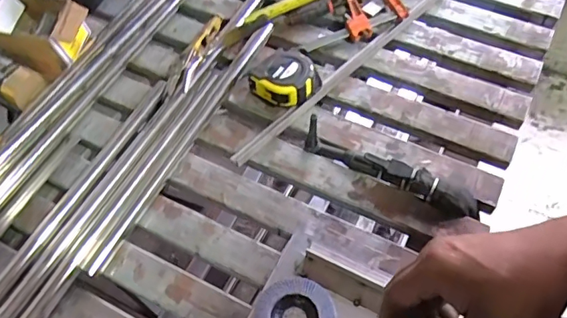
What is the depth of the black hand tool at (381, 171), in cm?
67.9
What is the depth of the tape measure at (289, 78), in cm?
75.5
